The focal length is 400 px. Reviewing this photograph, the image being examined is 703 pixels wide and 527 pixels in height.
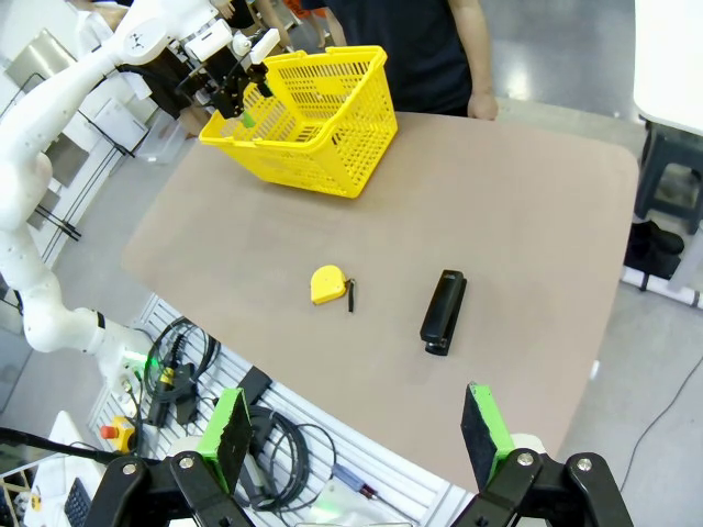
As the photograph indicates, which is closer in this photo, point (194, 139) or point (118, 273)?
point (118, 273)

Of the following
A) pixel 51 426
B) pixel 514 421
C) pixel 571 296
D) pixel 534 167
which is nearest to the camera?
pixel 514 421

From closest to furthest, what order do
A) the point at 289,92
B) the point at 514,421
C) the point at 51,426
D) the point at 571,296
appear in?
1. the point at 514,421
2. the point at 571,296
3. the point at 289,92
4. the point at 51,426

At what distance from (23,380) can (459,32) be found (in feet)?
14.593

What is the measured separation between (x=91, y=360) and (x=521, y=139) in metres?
2.920

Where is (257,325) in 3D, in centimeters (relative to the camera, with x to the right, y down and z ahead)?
(-17.2, 9.8, 70.6)

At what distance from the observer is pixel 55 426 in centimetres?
100.5

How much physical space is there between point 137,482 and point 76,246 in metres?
4.383

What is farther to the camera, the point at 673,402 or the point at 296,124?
the point at 673,402

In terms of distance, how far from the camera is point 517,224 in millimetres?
579

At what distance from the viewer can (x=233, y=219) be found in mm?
879

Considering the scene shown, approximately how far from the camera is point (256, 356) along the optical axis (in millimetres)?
675

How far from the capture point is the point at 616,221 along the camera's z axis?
19.98 inches

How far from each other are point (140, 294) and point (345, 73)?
2315 millimetres

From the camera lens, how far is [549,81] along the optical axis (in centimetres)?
186.3

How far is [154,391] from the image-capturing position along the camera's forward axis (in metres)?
0.899

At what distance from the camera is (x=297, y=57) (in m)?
0.742

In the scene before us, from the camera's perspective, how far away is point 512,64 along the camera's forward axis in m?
2.040

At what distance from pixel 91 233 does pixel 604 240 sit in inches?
161.41

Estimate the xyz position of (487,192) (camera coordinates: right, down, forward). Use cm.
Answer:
(22.6, -13.2, 62.8)

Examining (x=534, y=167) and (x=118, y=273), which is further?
(x=118, y=273)

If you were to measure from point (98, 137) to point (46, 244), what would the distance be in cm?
129.7

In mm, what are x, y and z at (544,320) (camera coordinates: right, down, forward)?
(264, 66, 499)
